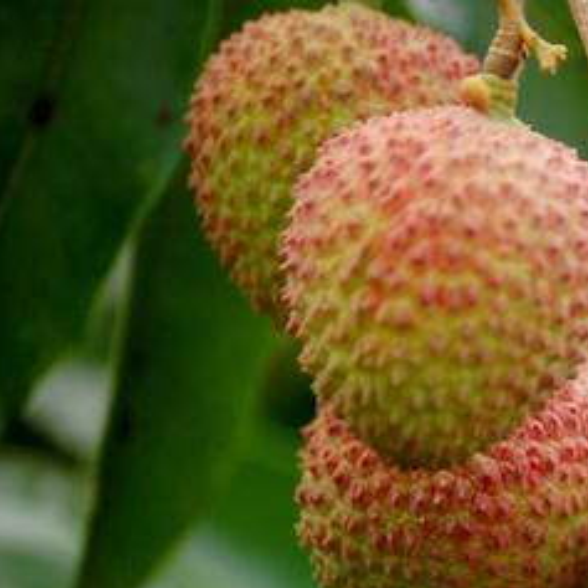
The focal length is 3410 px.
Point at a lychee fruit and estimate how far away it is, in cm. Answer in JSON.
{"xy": [447, 276], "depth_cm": 29.7}
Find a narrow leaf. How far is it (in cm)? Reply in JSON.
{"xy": [169, 405], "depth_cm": 37.9}
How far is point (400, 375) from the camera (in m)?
0.297
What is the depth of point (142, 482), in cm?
37.9
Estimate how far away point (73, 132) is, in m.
0.367
